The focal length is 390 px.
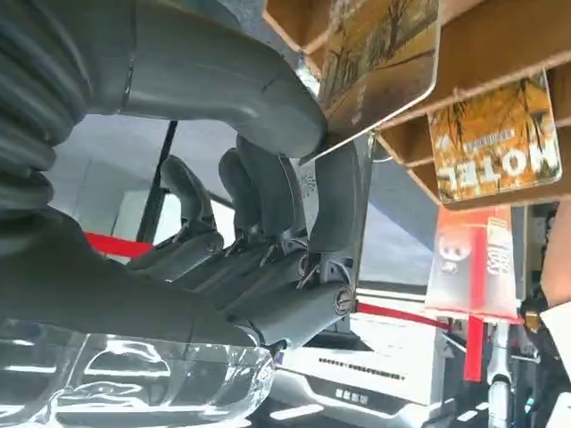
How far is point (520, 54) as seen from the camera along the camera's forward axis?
0.103 m

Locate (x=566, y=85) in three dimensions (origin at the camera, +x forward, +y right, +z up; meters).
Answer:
(0.114, 0.088, 0.041)

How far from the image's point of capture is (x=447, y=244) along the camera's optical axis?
14.59 inches

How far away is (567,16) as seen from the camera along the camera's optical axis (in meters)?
0.096

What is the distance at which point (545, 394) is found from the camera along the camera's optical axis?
4.919ft

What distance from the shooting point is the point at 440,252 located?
372 millimetres

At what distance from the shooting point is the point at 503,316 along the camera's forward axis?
1.036ft

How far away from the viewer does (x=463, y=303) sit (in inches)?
13.13

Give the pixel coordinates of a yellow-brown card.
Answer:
(380, 49)

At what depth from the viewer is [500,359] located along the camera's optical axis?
162.7cm
